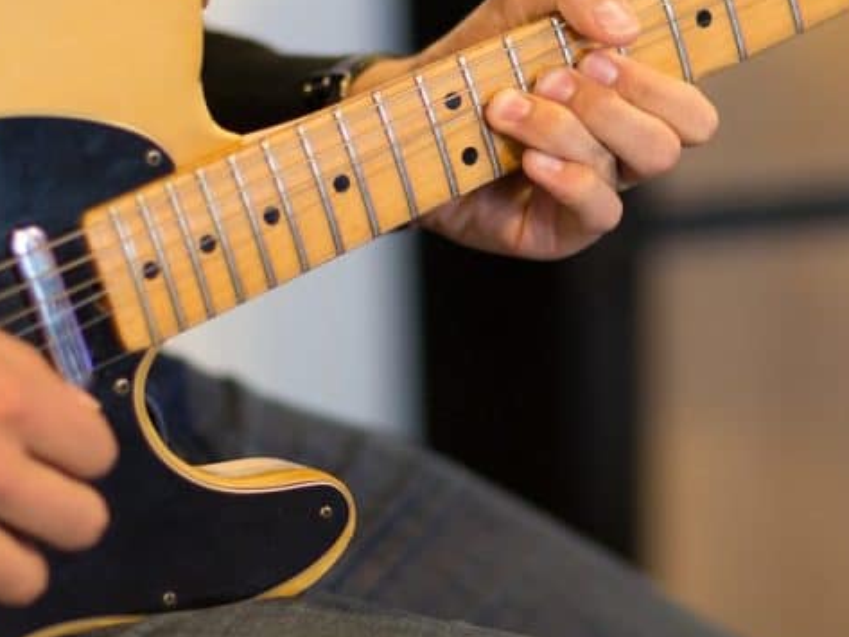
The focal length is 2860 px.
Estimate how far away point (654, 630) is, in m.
1.34
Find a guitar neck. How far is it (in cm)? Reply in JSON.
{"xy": [681, 36], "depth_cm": 117.7}
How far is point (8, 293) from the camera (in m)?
1.08
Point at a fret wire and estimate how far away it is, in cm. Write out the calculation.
Position in the image: (162, 262)
Endpoints: (139, 192), (185, 329)
Apparent size = √((185 − 139)² + (329 − 192)²) = 145 px
Physical size ≈ 5.6 cm
Depth = focal length × physical size ÷ apparent size = 2860 × 5.6 ÷ 145 = 110.5 cm
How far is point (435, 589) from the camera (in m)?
1.30
